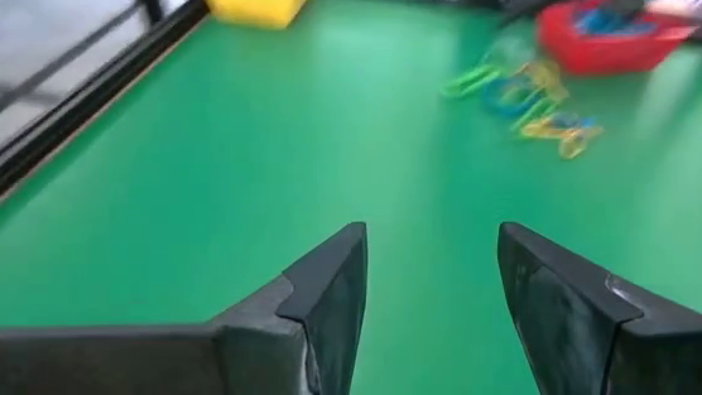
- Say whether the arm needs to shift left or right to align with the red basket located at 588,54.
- right
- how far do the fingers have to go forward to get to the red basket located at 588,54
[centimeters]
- about 39.1 cm
